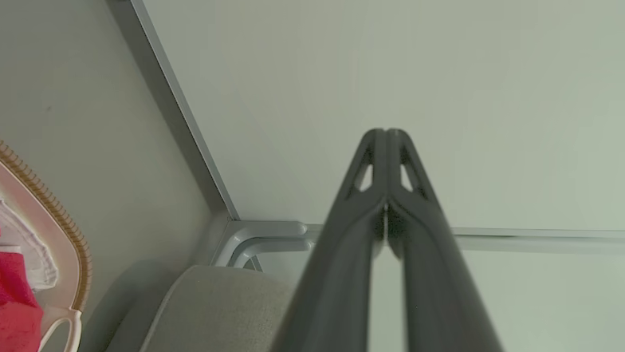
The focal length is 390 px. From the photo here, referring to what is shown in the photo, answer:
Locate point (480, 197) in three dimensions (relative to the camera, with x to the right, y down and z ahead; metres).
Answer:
(0.337, 0.045, 0.755)

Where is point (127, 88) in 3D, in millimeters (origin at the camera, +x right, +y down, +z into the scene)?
(-317, -154, 708)

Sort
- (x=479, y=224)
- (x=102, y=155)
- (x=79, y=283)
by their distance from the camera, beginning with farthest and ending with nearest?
(x=479, y=224), (x=102, y=155), (x=79, y=283)

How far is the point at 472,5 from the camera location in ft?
1.61

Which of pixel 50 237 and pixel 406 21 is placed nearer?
pixel 50 237

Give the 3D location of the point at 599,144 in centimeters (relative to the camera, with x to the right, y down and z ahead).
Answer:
(48.6, -4.9, 59.2)

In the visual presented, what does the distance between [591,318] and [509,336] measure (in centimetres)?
22.0

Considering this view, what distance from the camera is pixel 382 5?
1.726ft

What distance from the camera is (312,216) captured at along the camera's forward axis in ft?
2.97

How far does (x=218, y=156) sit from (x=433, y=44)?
19.06 inches

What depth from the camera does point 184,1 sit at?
0.59m

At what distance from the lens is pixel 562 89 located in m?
0.54

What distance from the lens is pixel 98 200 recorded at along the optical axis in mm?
673

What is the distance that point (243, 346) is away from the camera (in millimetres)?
609

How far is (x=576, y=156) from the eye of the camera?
0.62 meters

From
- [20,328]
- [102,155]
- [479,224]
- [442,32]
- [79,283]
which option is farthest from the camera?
[479,224]

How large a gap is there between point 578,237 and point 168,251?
841 millimetres

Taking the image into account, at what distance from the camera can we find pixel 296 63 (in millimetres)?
629

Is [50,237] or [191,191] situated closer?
[50,237]

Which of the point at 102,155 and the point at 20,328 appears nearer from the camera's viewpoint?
the point at 20,328

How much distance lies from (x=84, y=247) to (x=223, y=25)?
1.168 ft

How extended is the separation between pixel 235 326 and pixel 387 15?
510 millimetres

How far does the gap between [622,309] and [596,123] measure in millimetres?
607
